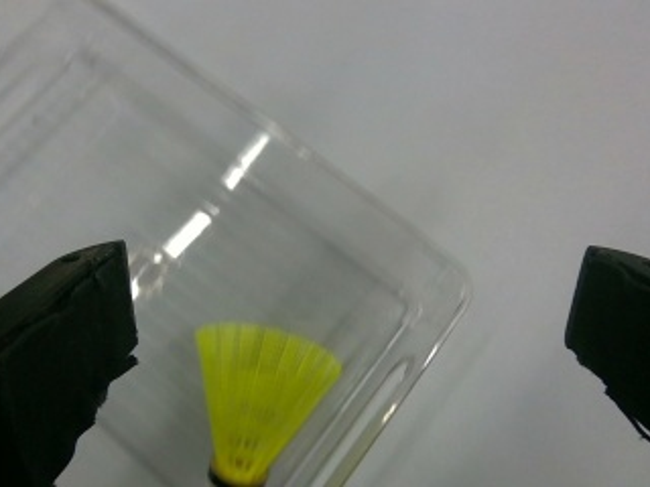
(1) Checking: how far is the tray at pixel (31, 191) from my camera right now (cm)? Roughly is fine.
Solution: Depth: 24 centimetres.
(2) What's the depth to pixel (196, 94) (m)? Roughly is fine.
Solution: It's roughly 0.25 metres from the lens.
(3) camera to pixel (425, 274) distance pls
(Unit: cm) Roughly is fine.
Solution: Maybe 24 centimetres.
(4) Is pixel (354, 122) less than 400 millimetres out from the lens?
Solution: yes
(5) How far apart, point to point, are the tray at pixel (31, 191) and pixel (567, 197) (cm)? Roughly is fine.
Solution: Roughly 30 centimetres in a straight line.
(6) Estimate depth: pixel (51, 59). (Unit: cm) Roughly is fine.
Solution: Close to 25 centimetres.
